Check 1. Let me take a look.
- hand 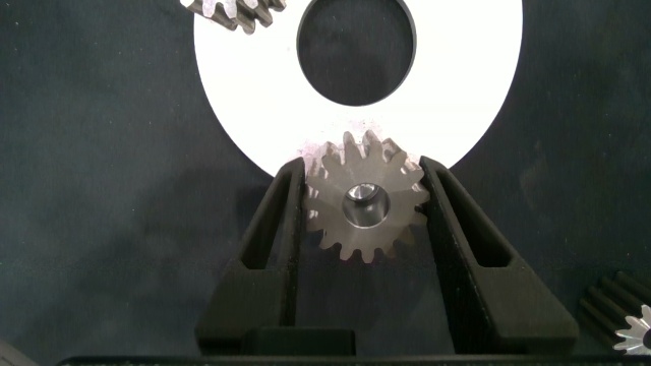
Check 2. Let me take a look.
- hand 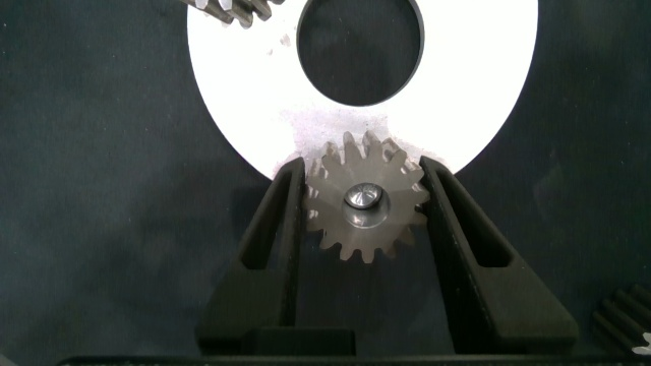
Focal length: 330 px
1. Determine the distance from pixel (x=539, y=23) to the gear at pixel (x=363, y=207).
0.104 m
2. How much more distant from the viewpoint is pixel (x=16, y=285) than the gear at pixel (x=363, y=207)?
0.058 m
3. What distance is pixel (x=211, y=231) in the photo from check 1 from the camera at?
0.172 m
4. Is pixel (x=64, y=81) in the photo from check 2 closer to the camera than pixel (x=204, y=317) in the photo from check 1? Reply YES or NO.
NO
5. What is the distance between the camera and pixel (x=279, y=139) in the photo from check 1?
0.149 m
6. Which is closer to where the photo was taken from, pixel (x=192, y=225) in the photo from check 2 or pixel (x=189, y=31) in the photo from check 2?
Pixel (x=189, y=31) in the photo from check 2
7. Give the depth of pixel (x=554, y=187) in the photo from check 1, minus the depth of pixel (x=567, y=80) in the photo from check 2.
0.023 m
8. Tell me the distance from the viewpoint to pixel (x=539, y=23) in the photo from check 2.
0.132 m
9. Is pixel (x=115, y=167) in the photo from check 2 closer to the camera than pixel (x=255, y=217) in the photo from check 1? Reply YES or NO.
NO
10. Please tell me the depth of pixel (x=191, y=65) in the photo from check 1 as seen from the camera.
0.149 m
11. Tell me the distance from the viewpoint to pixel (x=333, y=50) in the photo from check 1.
0.145 m
